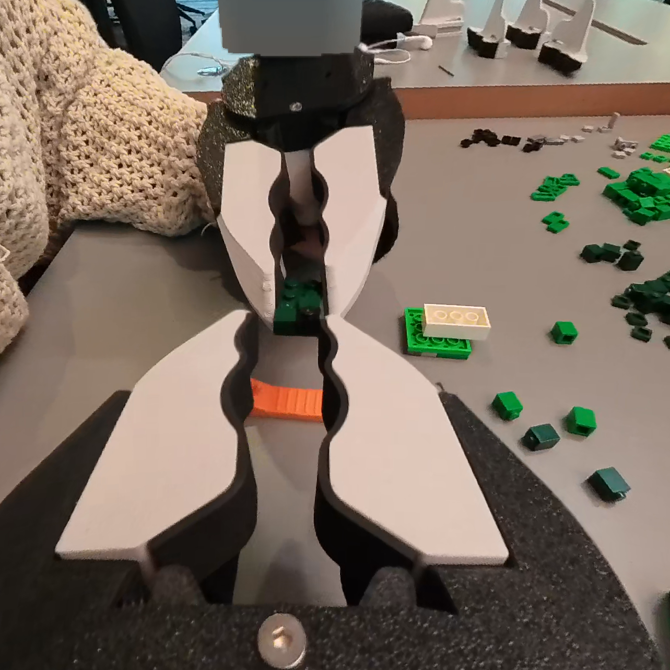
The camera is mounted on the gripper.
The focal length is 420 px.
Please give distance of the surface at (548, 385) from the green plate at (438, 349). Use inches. 2.2 inches
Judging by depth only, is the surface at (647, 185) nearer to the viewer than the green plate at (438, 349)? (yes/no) No
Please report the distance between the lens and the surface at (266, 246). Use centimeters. 16.4 centimeters
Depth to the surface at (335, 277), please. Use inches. 6.3 inches
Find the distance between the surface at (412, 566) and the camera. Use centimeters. 6.3 centimeters
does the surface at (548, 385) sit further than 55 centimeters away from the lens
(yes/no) No
